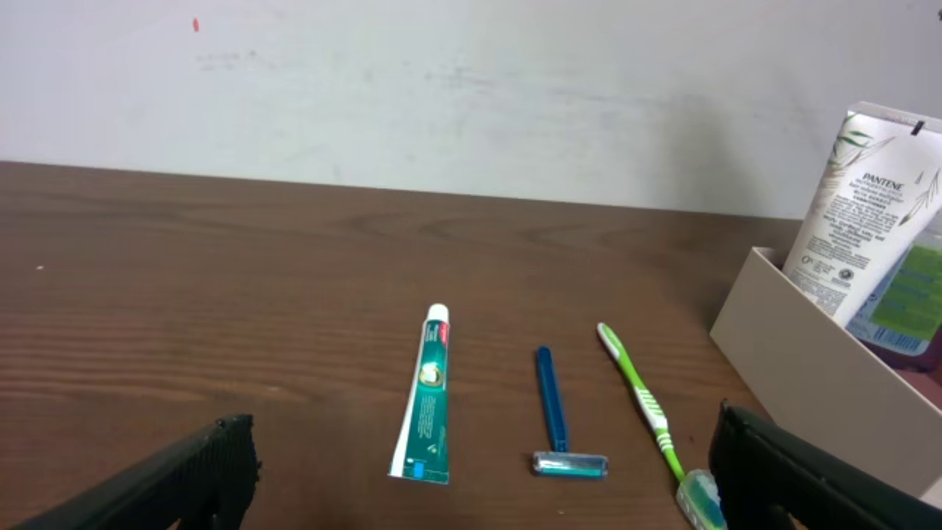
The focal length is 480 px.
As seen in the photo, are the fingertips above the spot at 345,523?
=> yes
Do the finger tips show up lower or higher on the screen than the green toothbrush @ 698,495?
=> higher
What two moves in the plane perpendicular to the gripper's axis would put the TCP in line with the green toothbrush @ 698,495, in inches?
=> right by 4.9in, down by 6.2in
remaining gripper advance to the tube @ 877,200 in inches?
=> 8.5in
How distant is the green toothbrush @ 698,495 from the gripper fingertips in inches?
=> 9.1in
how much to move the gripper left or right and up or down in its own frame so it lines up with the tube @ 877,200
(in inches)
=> right by 10.0in, down by 0.9in
